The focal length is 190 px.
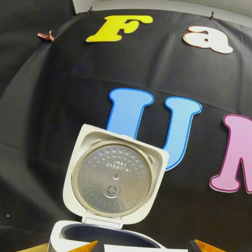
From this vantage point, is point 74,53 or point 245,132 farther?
point 74,53

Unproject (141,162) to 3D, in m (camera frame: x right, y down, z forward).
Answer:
(0.039, 0.104, 0.455)

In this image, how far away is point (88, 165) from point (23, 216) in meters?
0.48

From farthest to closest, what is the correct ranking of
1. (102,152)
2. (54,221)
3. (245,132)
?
(54,221) → (245,132) → (102,152)

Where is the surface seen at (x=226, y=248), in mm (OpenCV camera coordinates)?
(376, 508, 463)

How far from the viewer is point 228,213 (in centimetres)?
49.6

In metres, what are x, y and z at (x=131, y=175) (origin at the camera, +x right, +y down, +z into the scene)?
(0.012, 0.143, 0.453)

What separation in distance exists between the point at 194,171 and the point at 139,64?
0.52 meters

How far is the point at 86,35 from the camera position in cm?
88.7

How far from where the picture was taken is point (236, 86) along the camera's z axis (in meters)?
0.61

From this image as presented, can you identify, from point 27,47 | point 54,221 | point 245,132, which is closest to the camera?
point 245,132

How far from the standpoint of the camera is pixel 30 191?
63.6cm

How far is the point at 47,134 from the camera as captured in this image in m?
0.69

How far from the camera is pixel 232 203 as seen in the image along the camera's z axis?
50.1cm

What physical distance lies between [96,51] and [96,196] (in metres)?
0.71

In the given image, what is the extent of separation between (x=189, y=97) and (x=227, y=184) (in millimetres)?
372

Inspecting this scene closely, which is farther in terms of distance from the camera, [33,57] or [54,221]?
[33,57]

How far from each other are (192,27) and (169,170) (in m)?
0.83

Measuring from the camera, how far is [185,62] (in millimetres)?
696

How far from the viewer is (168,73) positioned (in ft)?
2.23

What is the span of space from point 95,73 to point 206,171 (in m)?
0.61

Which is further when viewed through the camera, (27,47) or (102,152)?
(27,47)

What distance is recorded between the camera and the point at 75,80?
29.26 inches
